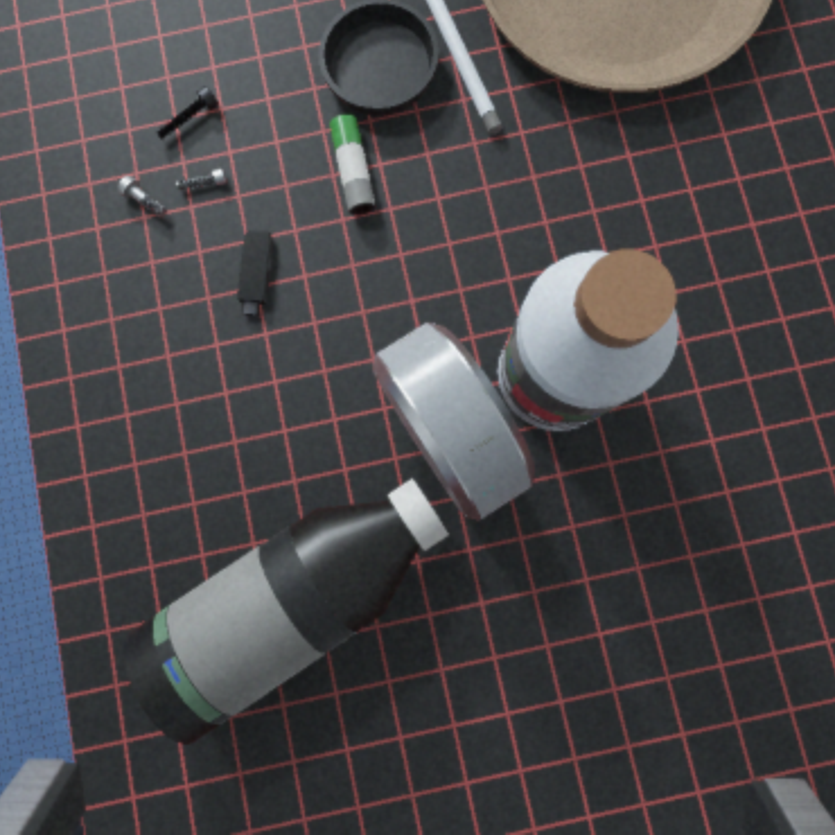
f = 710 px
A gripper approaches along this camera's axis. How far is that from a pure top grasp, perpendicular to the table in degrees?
8 deg.
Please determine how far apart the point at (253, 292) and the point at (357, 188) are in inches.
3 inches.
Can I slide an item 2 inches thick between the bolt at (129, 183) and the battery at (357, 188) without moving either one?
Yes.
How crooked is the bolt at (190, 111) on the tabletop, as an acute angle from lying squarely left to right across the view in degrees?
40 deg.
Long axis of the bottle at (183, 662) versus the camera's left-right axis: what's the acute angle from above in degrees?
34 deg.
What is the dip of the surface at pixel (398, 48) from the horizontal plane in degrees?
0 deg.
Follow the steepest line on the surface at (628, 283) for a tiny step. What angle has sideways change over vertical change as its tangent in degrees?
90 deg.
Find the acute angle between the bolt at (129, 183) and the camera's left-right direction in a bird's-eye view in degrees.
38 deg.
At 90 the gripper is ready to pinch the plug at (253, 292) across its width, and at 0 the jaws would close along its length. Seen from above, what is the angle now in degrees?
87 deg.
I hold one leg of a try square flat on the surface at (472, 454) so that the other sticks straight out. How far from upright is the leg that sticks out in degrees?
26 deg.
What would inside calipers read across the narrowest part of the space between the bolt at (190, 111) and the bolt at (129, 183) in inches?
1 inch.
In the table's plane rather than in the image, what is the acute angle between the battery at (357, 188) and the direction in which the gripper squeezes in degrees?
77 deg.
